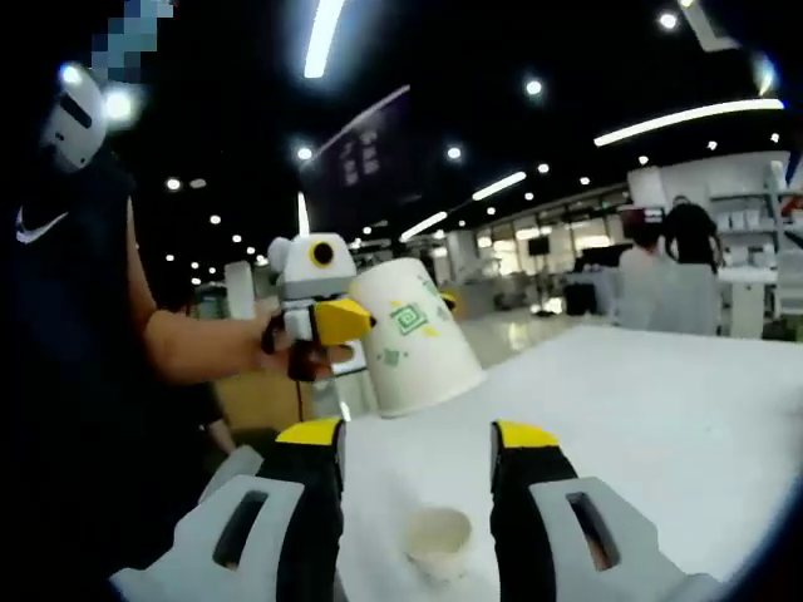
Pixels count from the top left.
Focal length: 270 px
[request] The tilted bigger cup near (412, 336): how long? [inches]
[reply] 3.3 in.
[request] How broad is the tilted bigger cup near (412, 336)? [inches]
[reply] 2.1 in.
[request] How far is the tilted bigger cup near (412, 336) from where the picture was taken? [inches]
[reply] 5.3 in.
